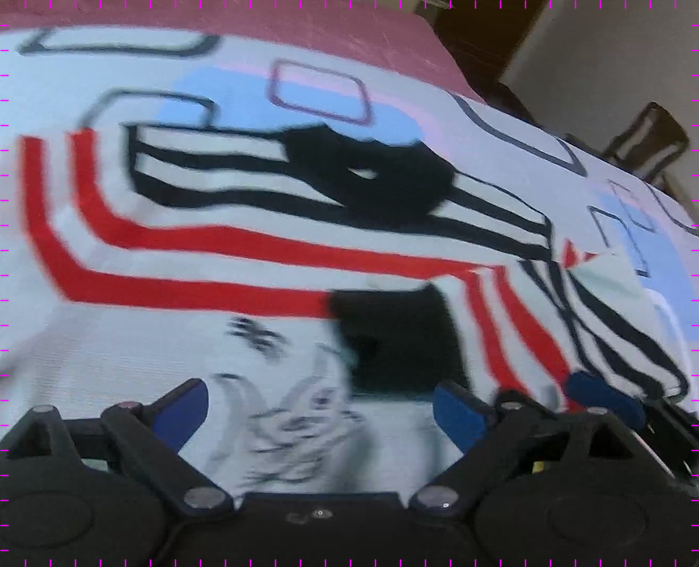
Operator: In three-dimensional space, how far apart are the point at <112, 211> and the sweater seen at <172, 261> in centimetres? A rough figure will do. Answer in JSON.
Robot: {"value_cm": 5}
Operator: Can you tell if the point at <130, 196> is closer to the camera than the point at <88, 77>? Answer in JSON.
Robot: {"value": true}
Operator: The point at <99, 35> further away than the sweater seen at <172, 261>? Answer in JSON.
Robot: {"value": true}
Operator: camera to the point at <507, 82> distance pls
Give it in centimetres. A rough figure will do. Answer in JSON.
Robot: {"value_cm": 293}
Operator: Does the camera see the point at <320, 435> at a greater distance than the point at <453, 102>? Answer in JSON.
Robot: {"value": false}
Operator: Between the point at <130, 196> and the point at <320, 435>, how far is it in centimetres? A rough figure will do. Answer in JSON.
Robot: {"value_cm": 17}
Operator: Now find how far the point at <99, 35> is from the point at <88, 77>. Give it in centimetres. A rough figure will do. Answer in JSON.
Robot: {"value_cm": 12}
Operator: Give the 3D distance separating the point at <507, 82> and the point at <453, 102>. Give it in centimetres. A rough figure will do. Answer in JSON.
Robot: {"value_cm": 317}
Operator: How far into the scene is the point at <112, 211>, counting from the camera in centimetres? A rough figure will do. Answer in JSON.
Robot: {"value_cm": 19}
